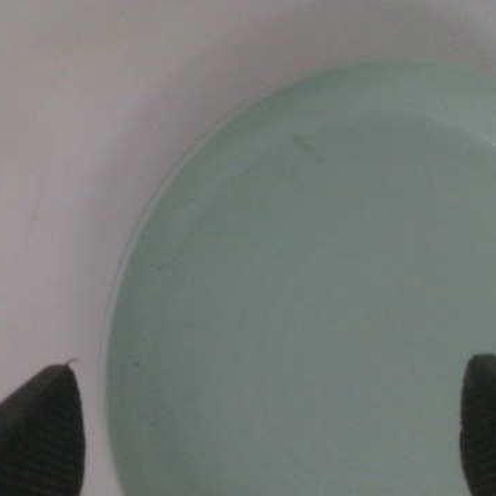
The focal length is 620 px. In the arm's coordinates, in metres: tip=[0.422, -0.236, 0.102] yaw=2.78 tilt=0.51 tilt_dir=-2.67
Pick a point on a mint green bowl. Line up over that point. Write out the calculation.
Mint green bowl: at (380, 291)
Going straight down, the gripper lands at: (175, 353)
Offset right in the picture ≈ 0.072 m
Offset up in the picture ≈ 0.016 m
Picture right, in the arm's axes = (cos(yaw), sin(yaw)) = (cos(2.78), sin(2.78)) = (-0.935, 0.354)
Picture up, in the arm's axes = (-sin(yaw), cos(yaw)) = (-0.354, -0.935)
Move = offset right × picture right + offset up × picture up = 0.072 × (-0.935, 0.354) + 0.016 × (-0.354, -0.935) = (-0.073, 0.011) m
Goal = tip + move = (0.422, -0.236) + (-0.073, 0.011) = (0.349, -0.225) m
Length of the move = √((-0.073)² + 0.011²) = 0.074 m
Lined up to begin with (within 0.02 m)? 0.074 ≥ 0.02, so no
